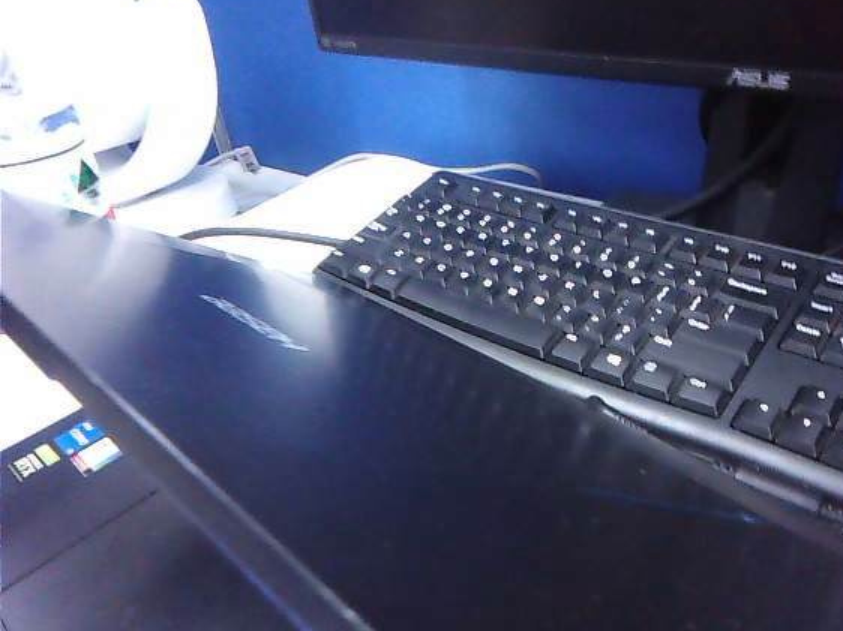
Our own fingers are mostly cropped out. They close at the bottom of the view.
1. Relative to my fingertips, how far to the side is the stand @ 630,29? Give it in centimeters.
right by 8 centimetres
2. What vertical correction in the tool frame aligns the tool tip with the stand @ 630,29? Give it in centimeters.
up by 3 centimetres
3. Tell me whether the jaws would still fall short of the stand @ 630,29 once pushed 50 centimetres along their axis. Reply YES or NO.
NO
